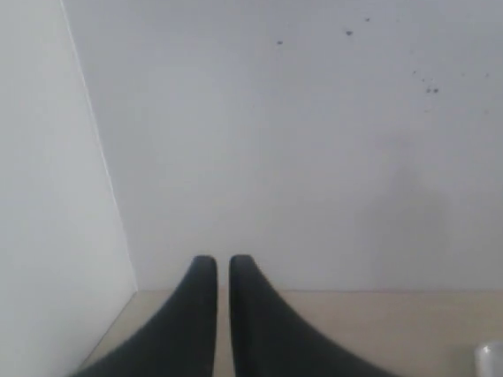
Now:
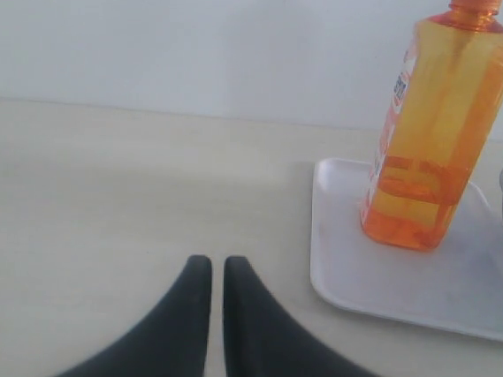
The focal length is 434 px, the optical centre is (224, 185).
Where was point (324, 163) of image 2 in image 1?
[485, 352]
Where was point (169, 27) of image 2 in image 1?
[308, 226]
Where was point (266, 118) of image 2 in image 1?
[411, 291]
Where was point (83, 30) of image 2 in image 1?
[238, 235]
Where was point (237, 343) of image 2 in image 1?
on the gripper
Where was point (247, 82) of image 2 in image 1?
[386, 261]
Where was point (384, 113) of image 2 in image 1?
out of view
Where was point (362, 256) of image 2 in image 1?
out of view
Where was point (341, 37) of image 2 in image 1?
[475, 217]
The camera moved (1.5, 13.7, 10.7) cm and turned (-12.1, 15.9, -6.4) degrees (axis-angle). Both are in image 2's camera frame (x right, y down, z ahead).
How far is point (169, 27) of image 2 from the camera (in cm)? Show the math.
In image 1: (308, 226)
Lens distortion: small
With the camera's turn undone = (308, 226) rotated by (12.1, -15.9, 6.4) degrees = (186, 136)
Disparity in y = 136 - 27 = 109 px
Pixels from centre = 136 - 185 = -49 px
Depth = (focal length * move down - pixels from centre * move ahead) / disparity = (434 * 13.7 - (-49) * 10.7) / 109 = (5945.8 - (-524.3)) / 109 = 6470.1 / 109 = 59.4 cm
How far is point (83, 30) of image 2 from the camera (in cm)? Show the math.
In image 1: (238, 235)
Lens distortion: small
With the camera's turn undone = (238, 235) rotated by (12.1, -15.9, 6.4) degrees = (115, 137)
Disparity in y = 137 - 30 = 107 px
Pixels from centre = 137 - 185 = -48 px
Depth = (focal length * move down - pixels from centre * move ahead) / disparity = (434 * 13.7 - (-48) * 10.7) / 107 = (5945.8 - (-513.6)) / 107 = 6459.4 / 107 = 60.4 cm
